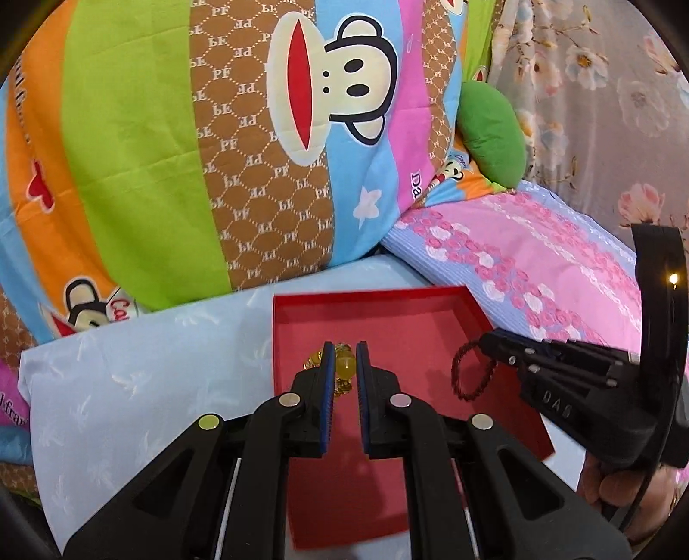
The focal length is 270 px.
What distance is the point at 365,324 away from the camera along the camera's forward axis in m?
0.316

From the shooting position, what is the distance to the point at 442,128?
46.0 cm

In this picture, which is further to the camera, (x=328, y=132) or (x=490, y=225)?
(x=490, y=225)

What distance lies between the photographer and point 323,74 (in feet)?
0.768

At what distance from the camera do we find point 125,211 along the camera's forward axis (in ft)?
0.618

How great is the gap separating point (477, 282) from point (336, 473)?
299 millimetres

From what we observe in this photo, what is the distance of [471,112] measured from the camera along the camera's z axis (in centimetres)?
54.9

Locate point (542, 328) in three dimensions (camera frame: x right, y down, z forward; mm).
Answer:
(274, 67, 287)

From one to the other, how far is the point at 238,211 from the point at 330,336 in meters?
0.172

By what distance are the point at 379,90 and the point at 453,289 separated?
10.80 inches

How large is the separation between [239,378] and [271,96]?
0.951ft

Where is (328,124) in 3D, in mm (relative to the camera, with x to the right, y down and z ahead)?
(-18, -179, 268)

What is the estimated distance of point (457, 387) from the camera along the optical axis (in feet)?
0.850

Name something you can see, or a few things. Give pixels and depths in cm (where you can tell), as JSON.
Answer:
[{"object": "pale blue sheet", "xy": [151, 388], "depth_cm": 21.3}, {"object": "shallow red box", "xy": [431, 310], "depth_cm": 33.7}, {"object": "large cartoon-monkey quilt", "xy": [215, 151], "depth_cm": 21.7}, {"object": "yellow bead bracelet", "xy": [342, 366]}]

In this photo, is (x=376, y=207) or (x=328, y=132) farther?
(x=376, y=207)

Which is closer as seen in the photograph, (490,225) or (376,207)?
(376,207)

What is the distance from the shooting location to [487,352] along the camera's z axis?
0.171m

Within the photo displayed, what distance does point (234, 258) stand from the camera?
28.8cm
